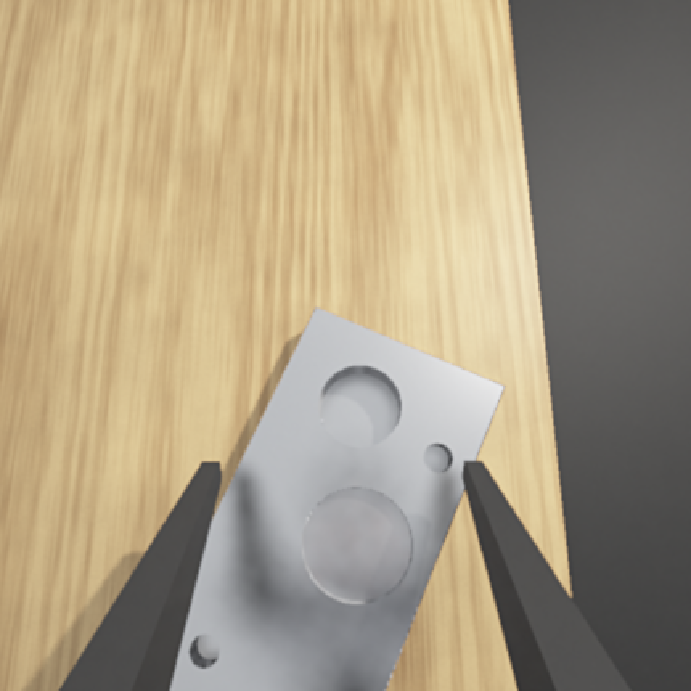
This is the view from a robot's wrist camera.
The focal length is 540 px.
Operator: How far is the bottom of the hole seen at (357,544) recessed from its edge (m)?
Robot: 0.006
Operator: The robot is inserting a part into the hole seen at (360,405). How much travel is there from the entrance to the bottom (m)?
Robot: 0.016
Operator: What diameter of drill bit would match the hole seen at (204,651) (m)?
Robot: 0.011
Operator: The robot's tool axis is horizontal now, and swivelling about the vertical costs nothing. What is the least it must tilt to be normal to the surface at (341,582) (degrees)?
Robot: 90
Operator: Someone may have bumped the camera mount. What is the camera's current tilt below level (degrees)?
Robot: 74
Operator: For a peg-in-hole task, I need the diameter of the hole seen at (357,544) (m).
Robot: 0.041
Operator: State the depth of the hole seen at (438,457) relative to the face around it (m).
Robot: 0.010
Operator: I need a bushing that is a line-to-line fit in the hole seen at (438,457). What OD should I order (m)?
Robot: 0.011
